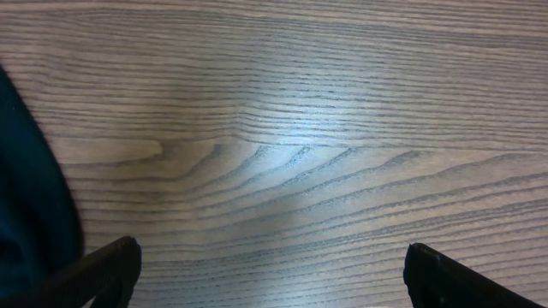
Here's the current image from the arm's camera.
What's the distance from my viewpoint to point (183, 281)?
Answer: ~19.1 cm.
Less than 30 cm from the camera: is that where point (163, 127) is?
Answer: Yep.
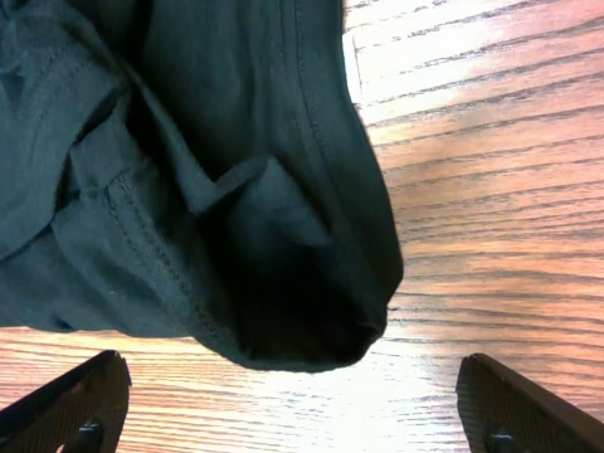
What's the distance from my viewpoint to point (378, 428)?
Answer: ~19.8 cm.
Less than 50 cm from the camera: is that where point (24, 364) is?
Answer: Yep.
